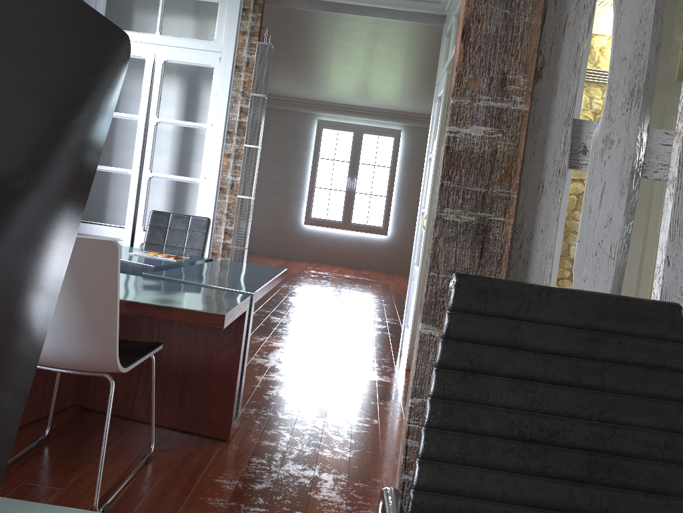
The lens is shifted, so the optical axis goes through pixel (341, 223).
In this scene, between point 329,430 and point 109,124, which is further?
point 329,430

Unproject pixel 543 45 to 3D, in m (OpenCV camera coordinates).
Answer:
(0.47, -0.42, 1.38)

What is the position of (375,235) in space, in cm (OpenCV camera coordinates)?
(65, 23, 1114)

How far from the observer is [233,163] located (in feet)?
15.1

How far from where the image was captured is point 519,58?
134 cm

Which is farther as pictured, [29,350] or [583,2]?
[583,2]

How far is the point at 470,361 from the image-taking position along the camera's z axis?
1052mm

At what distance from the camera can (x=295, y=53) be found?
302 inches

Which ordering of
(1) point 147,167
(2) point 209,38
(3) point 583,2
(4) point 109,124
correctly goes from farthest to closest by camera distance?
1. (2) point 209,38
2. (1) point 147,167
3. (3) point 583,2
4. (4) point 109,124

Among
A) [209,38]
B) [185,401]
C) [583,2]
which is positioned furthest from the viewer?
[209,38]

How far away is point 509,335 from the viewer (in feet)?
3.46

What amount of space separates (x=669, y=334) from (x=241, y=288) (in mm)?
2091

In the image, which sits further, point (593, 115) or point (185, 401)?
point (593, 115)

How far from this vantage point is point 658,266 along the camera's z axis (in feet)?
4.56

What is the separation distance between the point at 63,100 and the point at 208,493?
7.12ft

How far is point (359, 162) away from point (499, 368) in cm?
1005

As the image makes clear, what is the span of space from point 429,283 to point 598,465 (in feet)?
1.66

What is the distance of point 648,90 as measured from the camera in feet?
4.52

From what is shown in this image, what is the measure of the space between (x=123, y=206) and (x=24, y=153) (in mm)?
5028

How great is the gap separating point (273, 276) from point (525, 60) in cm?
237

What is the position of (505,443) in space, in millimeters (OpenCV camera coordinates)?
(284, 378, 1019)

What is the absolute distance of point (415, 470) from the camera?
100 centimetres

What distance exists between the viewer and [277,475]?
7.88 ft
